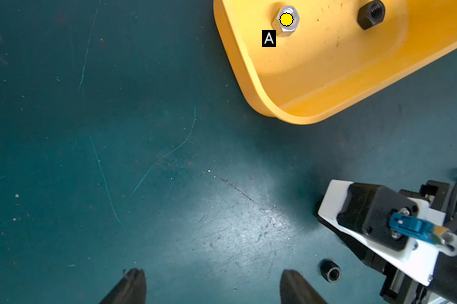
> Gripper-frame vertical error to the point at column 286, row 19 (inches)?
4.6 up
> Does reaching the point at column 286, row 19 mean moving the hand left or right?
right
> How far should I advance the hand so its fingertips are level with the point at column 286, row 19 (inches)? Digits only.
7.9
